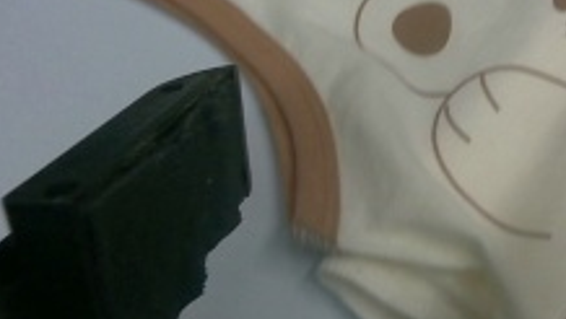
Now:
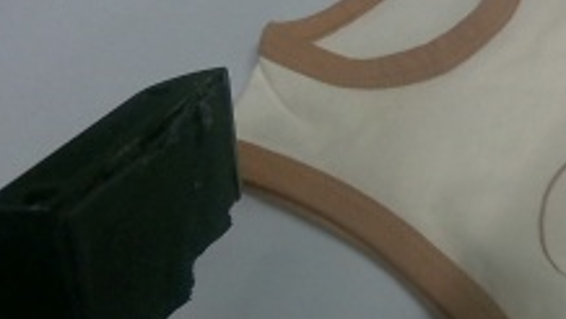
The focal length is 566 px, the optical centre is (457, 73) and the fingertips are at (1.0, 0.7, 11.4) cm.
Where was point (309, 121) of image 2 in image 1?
out of view
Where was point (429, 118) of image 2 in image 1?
out of view
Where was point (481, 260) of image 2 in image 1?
[298, 39]
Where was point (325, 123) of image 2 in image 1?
out of view
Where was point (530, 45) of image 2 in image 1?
out of view
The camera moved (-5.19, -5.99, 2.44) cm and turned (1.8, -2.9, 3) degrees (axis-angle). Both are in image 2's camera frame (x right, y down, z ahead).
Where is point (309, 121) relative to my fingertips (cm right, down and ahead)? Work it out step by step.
Same point in image 1: out of view, so can't triangulate
Depth ~ 19.3 cm
Right of the camera = (x - centre x) * depth / focal length = (309 - 457) * 19.3 / 566 = -5.0 cm
Down from the camera = (y - centre y) * depth / focal length = (121 - 73) * 19.3 / 566 = 1.6 cm
Offset = (right, down, depth) - fingertips = (-5.0, 1.6, 19.3) - (1.0, 0.7, 11.4) = (-6.0, 0.9, 7.9) cm
Would closing now pinch that exact spot? no
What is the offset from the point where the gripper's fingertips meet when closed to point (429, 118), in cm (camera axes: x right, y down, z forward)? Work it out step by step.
Same point in image 1: out of view, so can't triangulate
Depth ~ 19.5 cm
Right of the camera = (x - centre x) * depth / focal length = (429 - 457) * 19.5 / 566 = -1.0 cm
Down from the camera = (y - centre y) * depth / focal length = (118 - 73) * 19.5 / 566 = 1.6 cm
Offset = (right, down, depth) - fingertips = (-1.0, 1.6, 19.5) - (1.0, 0.7, 11.4) = (-2.0, 0.9, 8.1) cm
Would closing now pinch that exact spot? no
